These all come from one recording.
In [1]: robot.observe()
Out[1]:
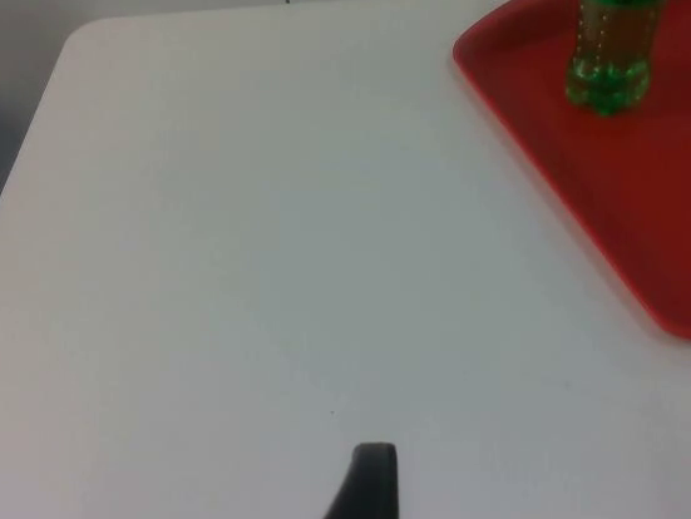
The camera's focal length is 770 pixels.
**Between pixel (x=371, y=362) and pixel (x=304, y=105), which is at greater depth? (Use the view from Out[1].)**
pixel (x=304, y=105)

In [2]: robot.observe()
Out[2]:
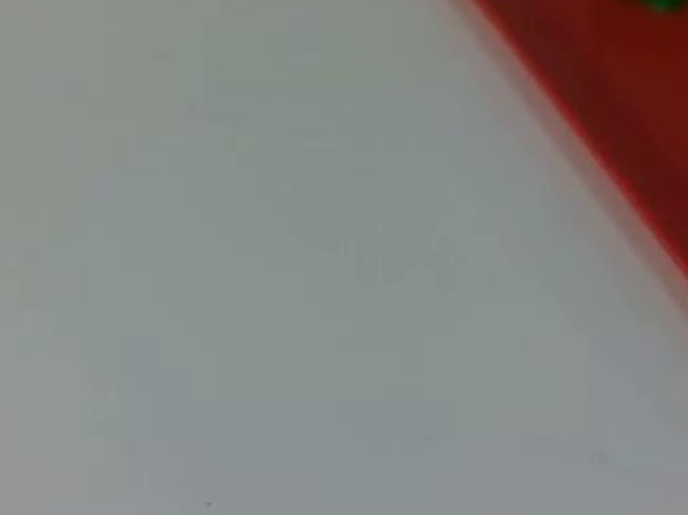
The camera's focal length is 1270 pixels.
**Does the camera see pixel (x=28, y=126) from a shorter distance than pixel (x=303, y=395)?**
no

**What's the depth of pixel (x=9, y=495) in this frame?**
approximately 0.449 m

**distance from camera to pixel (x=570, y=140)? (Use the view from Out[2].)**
approximately 0.557 m

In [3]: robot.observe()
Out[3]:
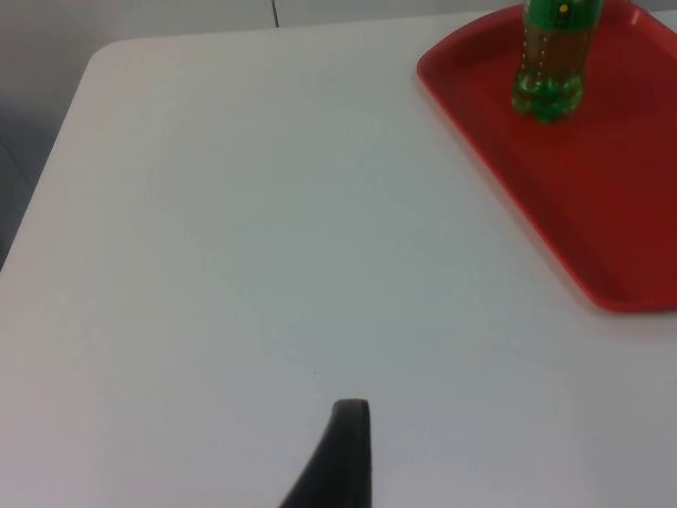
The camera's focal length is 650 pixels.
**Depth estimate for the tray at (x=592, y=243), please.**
approximately 0.502 m

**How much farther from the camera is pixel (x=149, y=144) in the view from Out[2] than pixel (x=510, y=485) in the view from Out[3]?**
0.176 m

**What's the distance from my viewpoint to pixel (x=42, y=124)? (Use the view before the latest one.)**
approximately 0.578 m

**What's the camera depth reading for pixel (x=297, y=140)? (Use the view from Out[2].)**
approximately 0.565 m

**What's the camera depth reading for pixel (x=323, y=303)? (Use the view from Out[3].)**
approximately 0.488 m

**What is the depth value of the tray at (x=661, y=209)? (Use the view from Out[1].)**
approximately 0.526 m

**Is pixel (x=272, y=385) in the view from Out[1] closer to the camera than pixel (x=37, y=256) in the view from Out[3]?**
yes

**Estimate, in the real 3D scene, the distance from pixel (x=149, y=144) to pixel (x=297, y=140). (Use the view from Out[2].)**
approximately 0.066 m

